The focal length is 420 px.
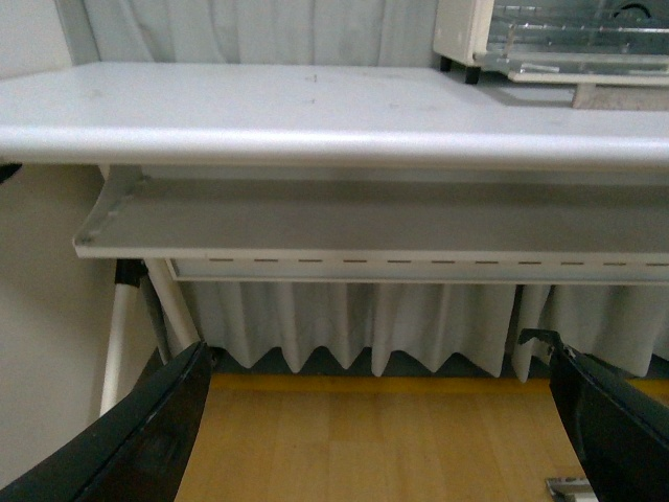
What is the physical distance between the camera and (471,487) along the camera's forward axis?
30.83 inches

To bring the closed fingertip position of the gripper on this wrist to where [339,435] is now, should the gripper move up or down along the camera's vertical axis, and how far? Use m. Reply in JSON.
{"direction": "down", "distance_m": 0.337}

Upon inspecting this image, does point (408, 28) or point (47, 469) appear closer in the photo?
point (47, 469)

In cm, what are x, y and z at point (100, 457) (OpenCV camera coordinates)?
(-3.6, 3.1, 6.4)

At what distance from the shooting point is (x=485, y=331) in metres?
0.897

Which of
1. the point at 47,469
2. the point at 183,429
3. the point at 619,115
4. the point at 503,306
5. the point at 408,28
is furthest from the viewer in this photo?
the point at 503,306

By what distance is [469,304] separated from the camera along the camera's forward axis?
2.998ft

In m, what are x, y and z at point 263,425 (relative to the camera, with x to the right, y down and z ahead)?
(-0.142, 0.340, 0.840)

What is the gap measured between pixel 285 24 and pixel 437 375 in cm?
73.8

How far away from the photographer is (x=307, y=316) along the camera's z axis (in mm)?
916

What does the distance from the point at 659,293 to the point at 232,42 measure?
0.915 m

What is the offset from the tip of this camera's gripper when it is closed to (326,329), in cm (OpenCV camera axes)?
(-2.5, 14.0, 82.5)

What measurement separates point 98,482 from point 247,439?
845 mm

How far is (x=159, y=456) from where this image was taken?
7.6cm

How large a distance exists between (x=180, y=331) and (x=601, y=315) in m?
0.886

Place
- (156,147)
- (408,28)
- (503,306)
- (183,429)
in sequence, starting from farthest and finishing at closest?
(503,306) → (408,28) → (156,147) → (183,429)

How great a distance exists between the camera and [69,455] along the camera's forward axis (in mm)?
65

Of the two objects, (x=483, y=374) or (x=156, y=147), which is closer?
(x=156, y=147)

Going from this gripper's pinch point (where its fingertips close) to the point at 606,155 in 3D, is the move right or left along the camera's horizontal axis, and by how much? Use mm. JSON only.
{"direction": "right", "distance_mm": 217}

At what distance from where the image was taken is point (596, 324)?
89.8 cm

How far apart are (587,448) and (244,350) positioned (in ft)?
2.937

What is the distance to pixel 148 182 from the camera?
72.8cm

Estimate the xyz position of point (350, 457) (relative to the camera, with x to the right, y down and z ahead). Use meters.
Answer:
(0.033, 0.394, 0.817)

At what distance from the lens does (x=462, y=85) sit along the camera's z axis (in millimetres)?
610

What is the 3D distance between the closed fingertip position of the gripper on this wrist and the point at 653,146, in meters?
0.370

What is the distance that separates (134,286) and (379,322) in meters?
0.485

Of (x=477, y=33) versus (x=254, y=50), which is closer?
(x=477, y=33)
